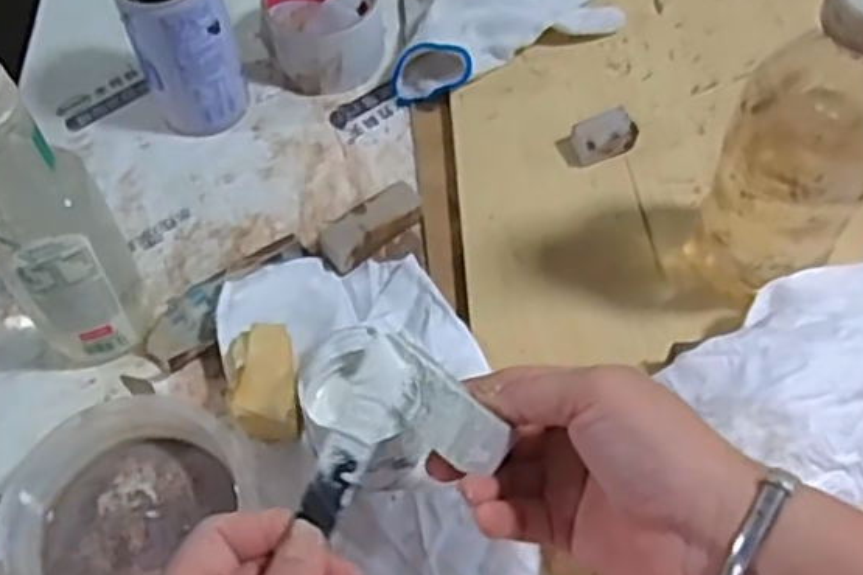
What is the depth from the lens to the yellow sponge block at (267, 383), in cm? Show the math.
Opposite edges: (260, 323), (266, 442)
Actual size across the line of sight ≈ 6.7 cm
Apparent size = √((266 - 260)² + (442 - 323)²) = 119 px
Focal length ≈ 920 px
Distance = focal length × actual size / apparent size = 920 × 6.7 / 119 = 51.8 cm
